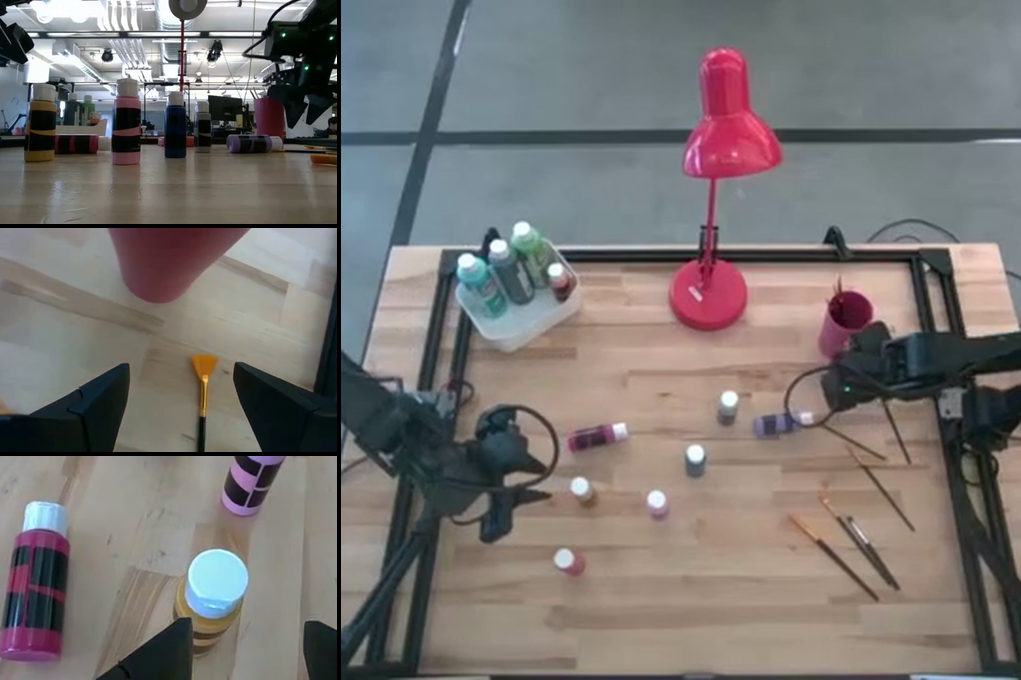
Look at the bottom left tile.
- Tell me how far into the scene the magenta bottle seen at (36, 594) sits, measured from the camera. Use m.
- 0.207 meters
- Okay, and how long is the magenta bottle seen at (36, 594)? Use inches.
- 4.0 inches
